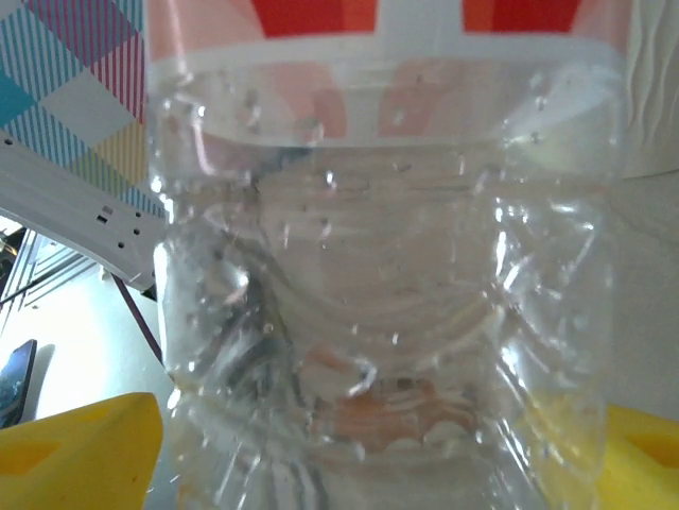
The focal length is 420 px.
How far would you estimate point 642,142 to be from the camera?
0.36 metres

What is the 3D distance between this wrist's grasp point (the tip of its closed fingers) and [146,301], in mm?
618

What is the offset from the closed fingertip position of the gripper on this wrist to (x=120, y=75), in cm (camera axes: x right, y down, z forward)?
(-30.0, -28.6, 48.3)

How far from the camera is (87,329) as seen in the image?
0.66 m

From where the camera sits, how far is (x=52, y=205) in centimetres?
34.0

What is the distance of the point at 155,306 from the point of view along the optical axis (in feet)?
2.04

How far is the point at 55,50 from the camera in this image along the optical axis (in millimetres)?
536

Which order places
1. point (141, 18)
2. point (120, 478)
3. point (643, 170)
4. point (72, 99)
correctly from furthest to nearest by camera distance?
point (72, 99)
point (141, 18)
point (643, 170)
point (120, 478)

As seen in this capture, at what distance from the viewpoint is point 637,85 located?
31.2cm

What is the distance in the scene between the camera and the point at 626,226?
0.38 m

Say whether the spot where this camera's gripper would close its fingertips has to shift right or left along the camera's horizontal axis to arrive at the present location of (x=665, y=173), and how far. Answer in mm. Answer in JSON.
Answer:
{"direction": "right", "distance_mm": 311}

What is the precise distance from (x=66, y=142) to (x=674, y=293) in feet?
2.49

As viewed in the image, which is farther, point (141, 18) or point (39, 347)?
point (39, 347)

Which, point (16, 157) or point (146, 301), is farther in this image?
point (146, 301)

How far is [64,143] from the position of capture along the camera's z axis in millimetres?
619

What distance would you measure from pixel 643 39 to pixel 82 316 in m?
0.79

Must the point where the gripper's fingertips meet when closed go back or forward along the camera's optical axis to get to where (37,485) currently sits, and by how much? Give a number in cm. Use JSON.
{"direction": "back", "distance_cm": 3.5}

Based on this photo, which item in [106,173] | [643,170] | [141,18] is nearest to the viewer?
[643,170]

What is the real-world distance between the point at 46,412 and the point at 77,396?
0.06 meters

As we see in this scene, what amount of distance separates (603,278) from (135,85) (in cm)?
62.3

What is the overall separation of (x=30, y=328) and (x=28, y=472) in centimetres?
84.1

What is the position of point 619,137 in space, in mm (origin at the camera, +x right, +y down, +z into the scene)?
(245, -102, 355)

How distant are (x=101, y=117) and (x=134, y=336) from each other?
32.4 cm

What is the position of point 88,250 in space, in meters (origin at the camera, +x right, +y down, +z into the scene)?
(-0.218, -0.006, 0.367)

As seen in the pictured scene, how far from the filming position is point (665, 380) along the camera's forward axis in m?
0.30

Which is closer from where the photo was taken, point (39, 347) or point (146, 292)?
point (146, 292)

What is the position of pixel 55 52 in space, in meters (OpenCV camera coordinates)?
(-0.363, -0.265, 0.538)
